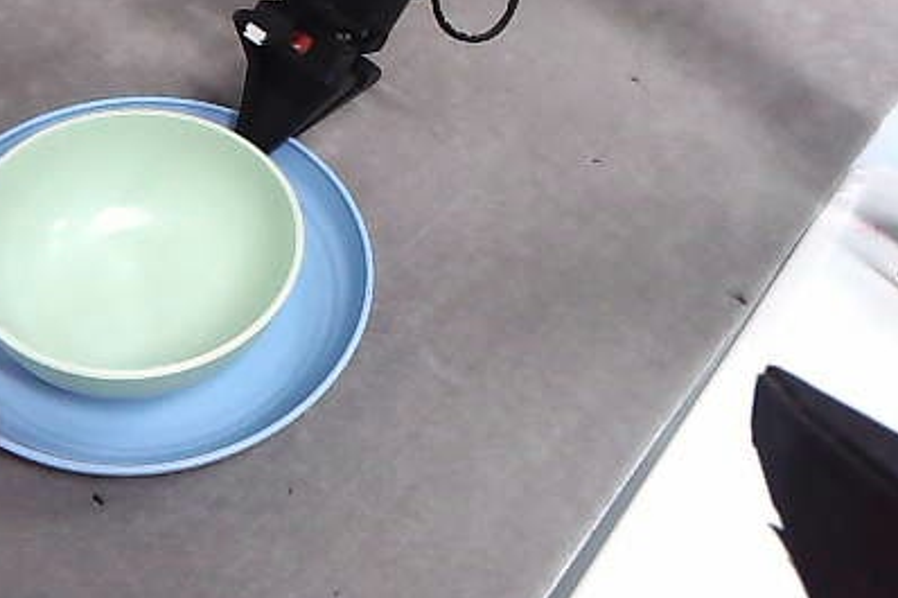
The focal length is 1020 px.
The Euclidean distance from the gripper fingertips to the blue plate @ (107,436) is 321 mm.
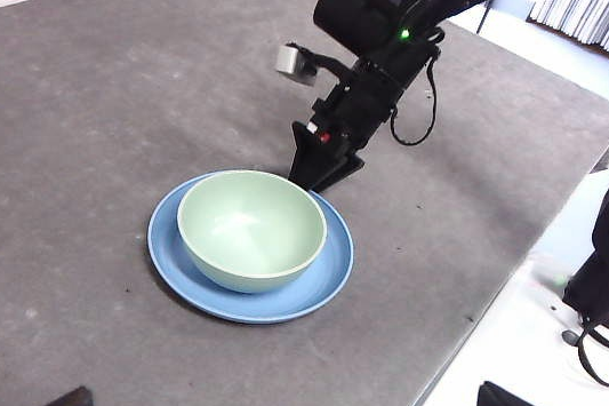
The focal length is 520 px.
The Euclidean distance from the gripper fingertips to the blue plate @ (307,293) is 368 mm.
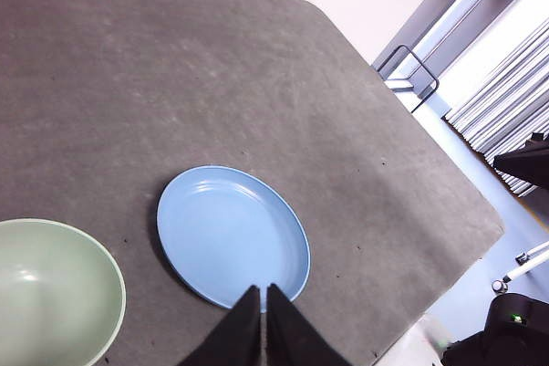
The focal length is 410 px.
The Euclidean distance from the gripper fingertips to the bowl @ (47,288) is 323 mm.
